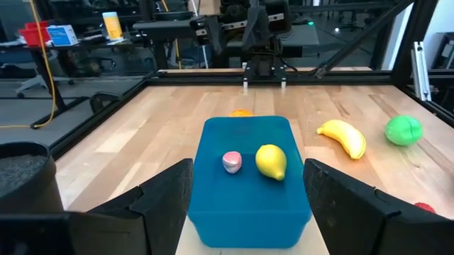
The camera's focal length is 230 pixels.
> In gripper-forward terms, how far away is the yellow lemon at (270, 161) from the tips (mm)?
183 mm.
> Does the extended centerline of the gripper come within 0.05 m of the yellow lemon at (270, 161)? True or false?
False
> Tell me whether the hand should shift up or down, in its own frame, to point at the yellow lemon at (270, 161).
Down.
